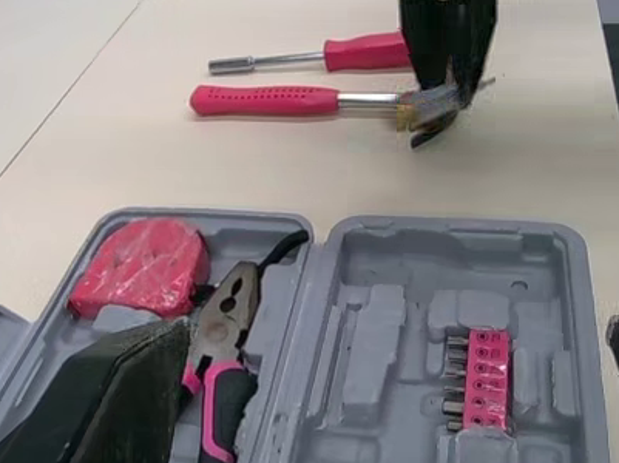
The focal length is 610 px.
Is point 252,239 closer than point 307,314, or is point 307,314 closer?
point 307,314

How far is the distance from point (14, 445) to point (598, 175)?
12.57 inches

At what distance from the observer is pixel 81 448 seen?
0.061 metres

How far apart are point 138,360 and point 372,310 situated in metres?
0.191

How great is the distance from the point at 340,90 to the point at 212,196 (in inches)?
4.73

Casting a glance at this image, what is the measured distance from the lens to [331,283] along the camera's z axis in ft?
0.890

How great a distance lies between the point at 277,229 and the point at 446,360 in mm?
109

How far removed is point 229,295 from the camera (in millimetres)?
281

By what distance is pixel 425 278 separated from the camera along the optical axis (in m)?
0.279

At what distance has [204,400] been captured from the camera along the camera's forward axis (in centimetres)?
24.2

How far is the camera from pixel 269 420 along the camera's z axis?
0.231 meters

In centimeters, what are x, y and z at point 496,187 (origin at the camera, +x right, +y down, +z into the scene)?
(10.1, -2.4, 32.2)

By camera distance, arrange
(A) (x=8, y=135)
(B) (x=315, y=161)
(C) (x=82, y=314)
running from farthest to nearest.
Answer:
(A) (x=8, y=135) > (B) (x=315, y=161) > (C) (x=82, y=314)

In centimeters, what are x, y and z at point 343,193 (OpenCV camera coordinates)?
(2.0, -2.1, 33.9)

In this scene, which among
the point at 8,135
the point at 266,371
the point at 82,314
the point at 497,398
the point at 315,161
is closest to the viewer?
the point at 497,398

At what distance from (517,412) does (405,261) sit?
0.093m

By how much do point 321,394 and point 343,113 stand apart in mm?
211

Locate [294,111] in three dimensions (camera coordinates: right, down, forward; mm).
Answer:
(-9, -76, 396)

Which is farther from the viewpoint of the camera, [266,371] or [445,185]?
[445,185]

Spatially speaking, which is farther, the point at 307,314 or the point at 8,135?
the point at 8,135

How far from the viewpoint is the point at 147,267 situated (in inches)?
11.71

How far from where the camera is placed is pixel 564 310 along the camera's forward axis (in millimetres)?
249

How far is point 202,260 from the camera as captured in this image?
0.302 meters
